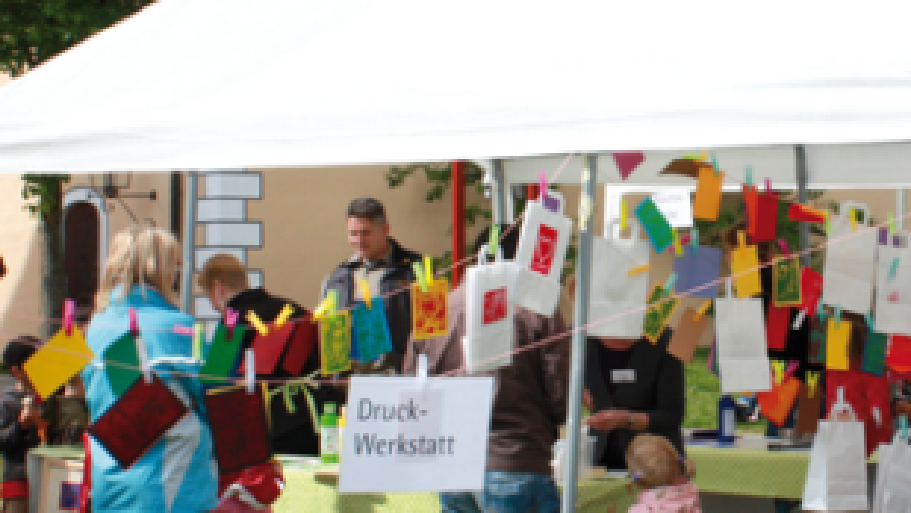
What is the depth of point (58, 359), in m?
4.609
